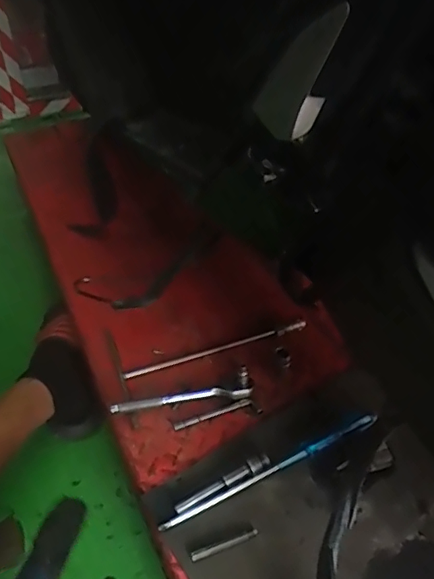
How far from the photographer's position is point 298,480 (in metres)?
0.62

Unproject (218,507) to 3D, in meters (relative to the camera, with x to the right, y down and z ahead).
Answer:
(0.002, 0.246, 0.596)

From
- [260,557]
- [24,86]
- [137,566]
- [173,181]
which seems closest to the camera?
[260,557]

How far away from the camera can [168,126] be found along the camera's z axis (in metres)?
0.92

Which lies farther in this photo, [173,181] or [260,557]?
[173,181]

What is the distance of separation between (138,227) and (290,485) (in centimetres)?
56.5

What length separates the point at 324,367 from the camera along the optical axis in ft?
2.48

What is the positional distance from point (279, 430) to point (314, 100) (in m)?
0.46

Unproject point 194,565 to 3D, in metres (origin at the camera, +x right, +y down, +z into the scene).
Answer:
(-0.023, 0.288, 0.553)

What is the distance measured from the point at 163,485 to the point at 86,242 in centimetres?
55.5

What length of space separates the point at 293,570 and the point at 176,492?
0.490ft

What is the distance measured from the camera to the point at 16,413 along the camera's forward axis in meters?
0.70

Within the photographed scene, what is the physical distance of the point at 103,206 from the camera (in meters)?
1.13

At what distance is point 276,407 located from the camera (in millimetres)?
704

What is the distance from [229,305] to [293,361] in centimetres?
14.3

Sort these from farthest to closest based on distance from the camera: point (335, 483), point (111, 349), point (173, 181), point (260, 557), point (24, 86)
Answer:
1. point (24, 86)
2. point (173, 181)
3. point (111, 349)
4. point (335, 483)
5. point (260, 557)

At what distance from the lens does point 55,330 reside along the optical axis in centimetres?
93.3

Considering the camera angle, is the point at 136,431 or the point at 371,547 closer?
the point at 371,547

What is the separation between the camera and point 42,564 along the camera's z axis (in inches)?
11.72

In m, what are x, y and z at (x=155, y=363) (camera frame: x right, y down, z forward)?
(-0.091, 0.110, 0.777)

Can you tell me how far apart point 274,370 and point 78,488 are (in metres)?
0.34

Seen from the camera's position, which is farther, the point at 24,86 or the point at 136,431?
the point at 24,86

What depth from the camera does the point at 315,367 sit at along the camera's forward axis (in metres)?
0.76
